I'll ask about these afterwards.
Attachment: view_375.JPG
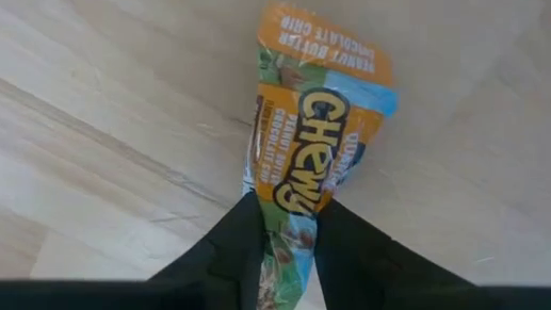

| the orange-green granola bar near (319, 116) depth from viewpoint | 8.1 centimeters |
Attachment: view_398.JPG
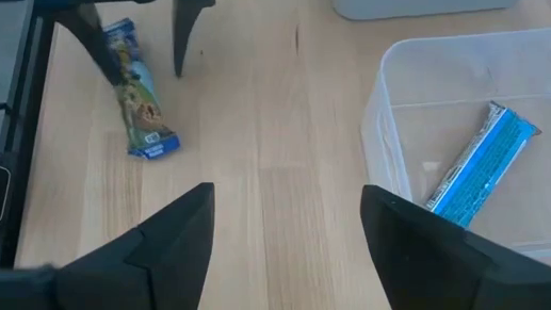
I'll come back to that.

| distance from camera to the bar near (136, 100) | 27.8 centimeters |
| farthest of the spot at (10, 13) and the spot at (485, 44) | the spot at (10, 13) |
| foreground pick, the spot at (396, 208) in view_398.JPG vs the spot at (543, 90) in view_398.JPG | the spot at (396, 208) in view_398.JPG |
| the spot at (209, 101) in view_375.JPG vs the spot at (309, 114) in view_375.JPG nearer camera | the spot at (309, 114) in view_375.JPG |
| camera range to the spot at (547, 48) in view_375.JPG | 9.8 centimeters |
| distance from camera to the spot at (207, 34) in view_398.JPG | 31.9 centimeters |
